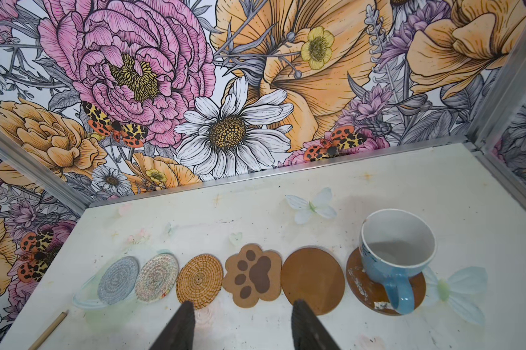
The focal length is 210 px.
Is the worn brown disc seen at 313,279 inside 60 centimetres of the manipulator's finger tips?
Yes.
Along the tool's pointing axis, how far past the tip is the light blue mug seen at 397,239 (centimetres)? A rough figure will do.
Estimated 19 centimetres.
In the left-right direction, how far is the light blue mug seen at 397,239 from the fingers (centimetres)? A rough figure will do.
Close to 24 centimetres right.
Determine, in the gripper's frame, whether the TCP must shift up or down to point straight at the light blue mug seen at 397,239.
Move down.
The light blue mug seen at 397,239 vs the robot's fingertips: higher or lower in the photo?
In the photo, the light blue mug seen at 397,239 appears higher than the robot's fingertips.
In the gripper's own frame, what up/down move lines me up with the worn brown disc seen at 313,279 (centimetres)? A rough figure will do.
Move the gripper 21 centimetres down.
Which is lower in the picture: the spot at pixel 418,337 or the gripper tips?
The spot at pixel 418,337 is lower in the picture.
